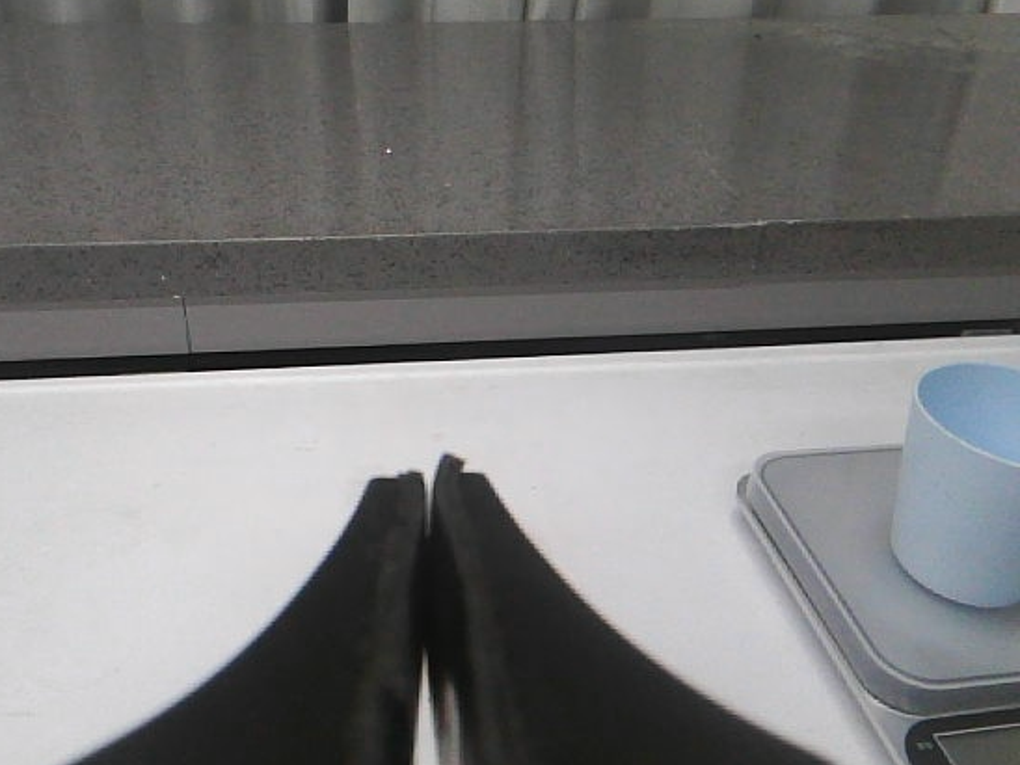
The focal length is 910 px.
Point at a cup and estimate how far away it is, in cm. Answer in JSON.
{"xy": [955, 522], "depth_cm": 36.9}
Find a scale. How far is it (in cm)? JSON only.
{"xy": [931, 663], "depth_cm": 36.3}
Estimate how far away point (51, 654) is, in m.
0.408
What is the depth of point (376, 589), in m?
0.089
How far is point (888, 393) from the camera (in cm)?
59.0
